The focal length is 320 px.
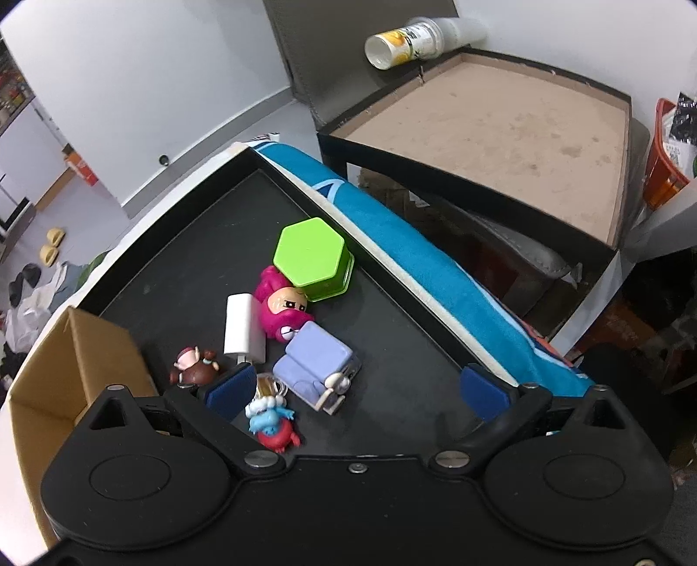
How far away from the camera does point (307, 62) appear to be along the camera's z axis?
41.3 cm

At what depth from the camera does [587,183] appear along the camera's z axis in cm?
28.9

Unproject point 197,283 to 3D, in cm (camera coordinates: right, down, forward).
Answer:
(-16.1, -0.7, 29.8)

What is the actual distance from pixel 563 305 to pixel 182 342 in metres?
0.603

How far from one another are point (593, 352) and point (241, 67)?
1.493 metres

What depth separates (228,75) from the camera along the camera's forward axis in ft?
3.437

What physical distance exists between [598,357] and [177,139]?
1522 mm

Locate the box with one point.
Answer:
[57,370]

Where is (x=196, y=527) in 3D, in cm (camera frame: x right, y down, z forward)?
(-2.5, 3.7, 3.6)

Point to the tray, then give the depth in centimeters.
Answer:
(392, 331), 24.7 centimeters

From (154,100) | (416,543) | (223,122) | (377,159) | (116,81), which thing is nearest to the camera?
(416,543)

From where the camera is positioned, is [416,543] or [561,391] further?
[561,391]

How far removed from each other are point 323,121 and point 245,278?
310mm

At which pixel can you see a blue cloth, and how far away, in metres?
(414, 270), 0.255 metres

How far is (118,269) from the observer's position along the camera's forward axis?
302 mm

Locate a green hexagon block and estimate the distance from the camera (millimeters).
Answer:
[309,257], 224 millimeters

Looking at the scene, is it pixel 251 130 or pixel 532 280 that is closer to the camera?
pixel 532 280

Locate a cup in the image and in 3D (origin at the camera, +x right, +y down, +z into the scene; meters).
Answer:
[405, 44], at (0.076, -0.393, 0.404)

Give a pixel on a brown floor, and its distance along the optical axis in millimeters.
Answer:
(501, 113), 384 millimeters

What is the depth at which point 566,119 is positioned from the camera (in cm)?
35.8

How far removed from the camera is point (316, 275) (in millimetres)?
221

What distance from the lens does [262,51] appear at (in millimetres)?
1058

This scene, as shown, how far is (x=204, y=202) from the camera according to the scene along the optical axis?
1.090ft
